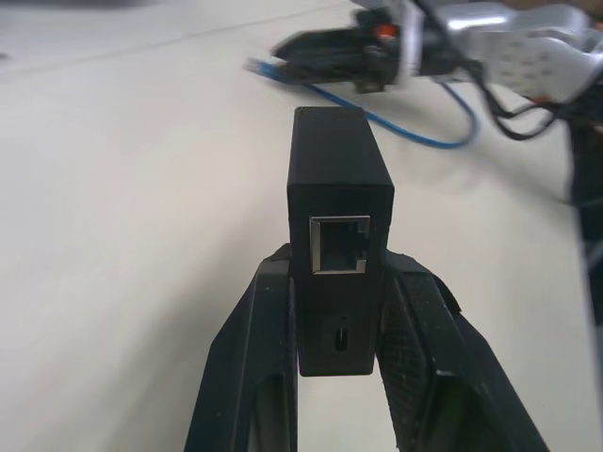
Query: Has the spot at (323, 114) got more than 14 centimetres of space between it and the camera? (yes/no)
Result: no
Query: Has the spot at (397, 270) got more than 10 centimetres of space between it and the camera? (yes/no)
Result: no
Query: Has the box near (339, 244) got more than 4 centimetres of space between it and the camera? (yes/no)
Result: yes
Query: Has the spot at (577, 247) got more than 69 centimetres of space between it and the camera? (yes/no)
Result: no
